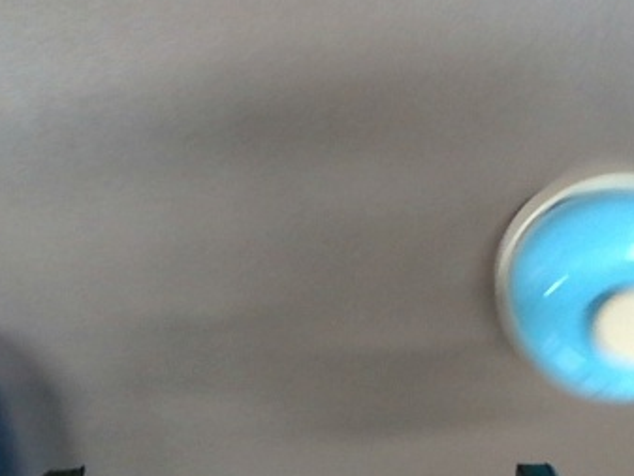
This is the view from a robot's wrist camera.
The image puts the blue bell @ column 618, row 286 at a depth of 179 mm.
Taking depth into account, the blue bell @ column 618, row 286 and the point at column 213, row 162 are 128 mm apart.
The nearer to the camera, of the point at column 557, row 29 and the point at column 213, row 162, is the point at column 557, row 29.
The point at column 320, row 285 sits 239 mm from the camera.
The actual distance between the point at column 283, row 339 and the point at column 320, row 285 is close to 25 mm.
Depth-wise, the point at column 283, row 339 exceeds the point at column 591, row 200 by 59 mm.
